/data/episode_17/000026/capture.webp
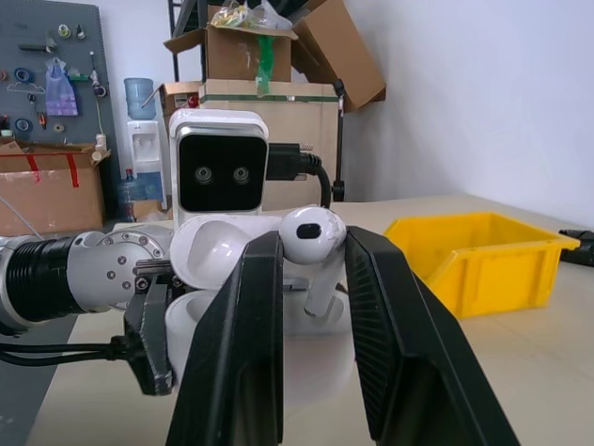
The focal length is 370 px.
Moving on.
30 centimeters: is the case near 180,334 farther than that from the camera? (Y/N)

N

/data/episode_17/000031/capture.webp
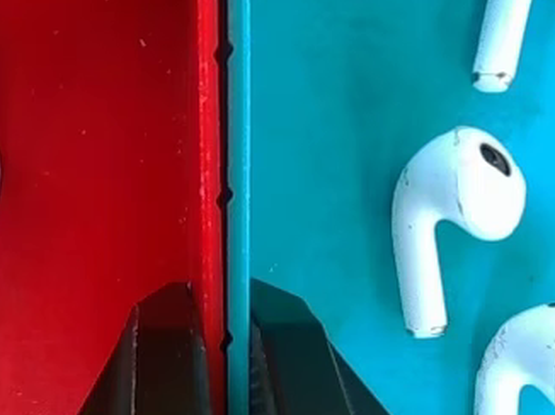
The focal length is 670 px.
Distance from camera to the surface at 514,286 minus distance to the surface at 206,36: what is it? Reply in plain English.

My estimate is 5.4 centimeters.

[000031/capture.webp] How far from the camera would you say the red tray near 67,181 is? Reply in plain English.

The red tray near 67,181 sits about 12.2 centimeters away.

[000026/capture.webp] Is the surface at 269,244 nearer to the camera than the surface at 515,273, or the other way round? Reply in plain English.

It's the surface at 269,244.

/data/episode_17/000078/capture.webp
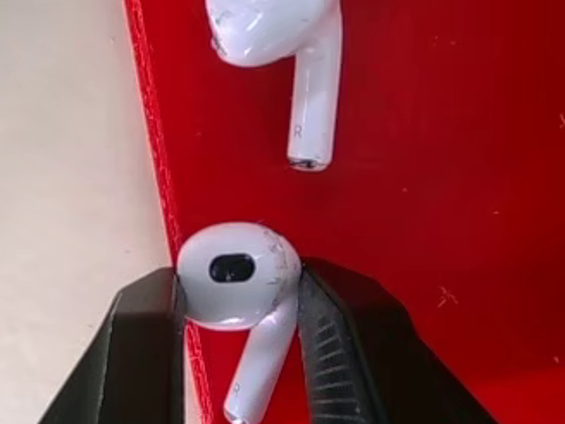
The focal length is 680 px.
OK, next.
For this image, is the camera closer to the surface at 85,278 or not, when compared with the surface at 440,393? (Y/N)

N

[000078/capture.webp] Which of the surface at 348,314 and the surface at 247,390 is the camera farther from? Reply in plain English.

Probably the surface at 247,390.

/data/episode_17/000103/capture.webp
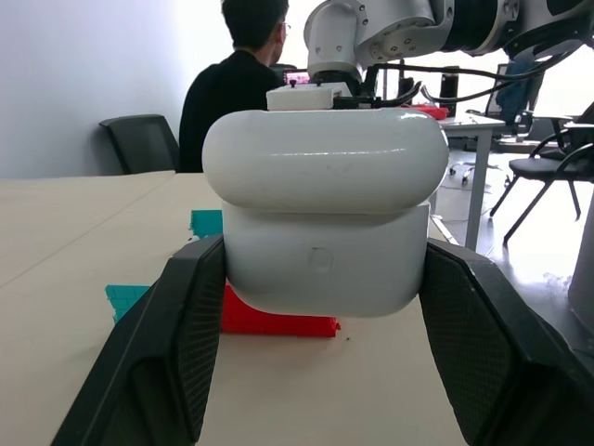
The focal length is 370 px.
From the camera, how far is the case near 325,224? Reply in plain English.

I'd say 8.3 centimeters.

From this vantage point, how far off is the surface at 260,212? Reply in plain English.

The depth is 8.4 centimeters.

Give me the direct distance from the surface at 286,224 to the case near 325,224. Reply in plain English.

Looks like 0.9 centimeters.

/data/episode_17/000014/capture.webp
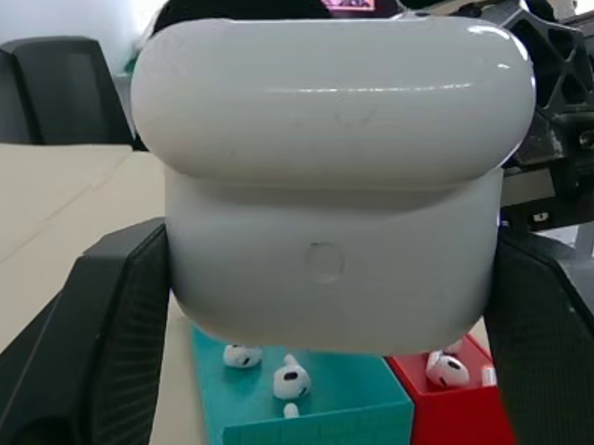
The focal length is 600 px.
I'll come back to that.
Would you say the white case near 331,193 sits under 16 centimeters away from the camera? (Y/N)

Y

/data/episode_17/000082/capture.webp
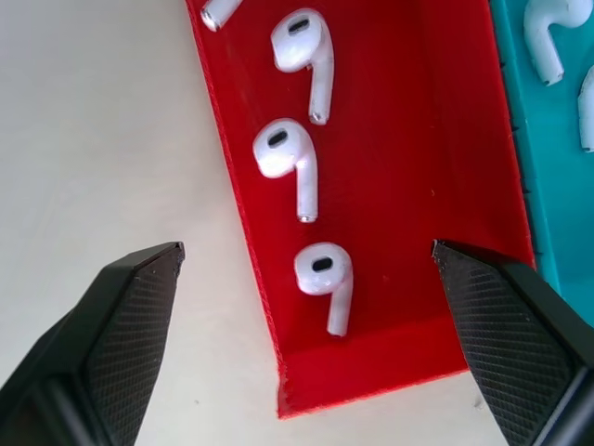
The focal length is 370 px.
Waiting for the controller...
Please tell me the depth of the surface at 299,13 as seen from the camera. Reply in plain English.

Somewhere near 12.8 centimeters.

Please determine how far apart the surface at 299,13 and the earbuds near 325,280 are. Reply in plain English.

They're about 9.5 centimeters apart.

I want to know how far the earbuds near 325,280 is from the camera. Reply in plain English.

The earbuds near 325,280 sits about 12.5 centimeters away.

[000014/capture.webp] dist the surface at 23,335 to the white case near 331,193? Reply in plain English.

Approximately 4.3 centimeters.

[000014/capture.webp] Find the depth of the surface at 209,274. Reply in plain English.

The depth is 9.1 centimeters.

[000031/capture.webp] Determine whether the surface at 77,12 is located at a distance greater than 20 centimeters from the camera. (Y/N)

N

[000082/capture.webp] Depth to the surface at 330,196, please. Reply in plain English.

13.8 centimeters from the camera.

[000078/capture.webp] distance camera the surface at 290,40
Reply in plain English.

Looks like 10.4 centimeters.

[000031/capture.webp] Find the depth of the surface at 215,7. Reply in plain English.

About 8.5 centimeters from the camera.

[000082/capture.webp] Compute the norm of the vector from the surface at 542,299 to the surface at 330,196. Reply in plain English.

I'd say 8.3 centimeters.

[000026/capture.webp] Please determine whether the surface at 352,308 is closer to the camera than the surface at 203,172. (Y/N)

Y

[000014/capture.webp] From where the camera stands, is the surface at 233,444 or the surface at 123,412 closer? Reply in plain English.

The surface at 123,412, I think.

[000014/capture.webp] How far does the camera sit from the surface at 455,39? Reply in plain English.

7.8 centimeters.

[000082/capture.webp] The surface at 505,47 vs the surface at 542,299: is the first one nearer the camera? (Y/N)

N

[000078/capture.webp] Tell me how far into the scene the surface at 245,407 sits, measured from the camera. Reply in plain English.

About 11.6 centimeters.

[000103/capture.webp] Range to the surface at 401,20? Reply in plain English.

Close to 30.5 centimeters.

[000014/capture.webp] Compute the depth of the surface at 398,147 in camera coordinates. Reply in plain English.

Estimated at 7.6 centimeters.

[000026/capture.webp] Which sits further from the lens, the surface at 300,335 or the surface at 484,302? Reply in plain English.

The surface at 484,302 lies farther out.

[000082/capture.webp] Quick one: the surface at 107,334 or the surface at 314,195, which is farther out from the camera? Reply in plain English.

The surface at 314,195 is the more distant one.

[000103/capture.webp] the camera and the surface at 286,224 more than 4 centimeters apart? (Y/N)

Y

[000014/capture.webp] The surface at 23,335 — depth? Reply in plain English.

6.9 centimeters from the camera.

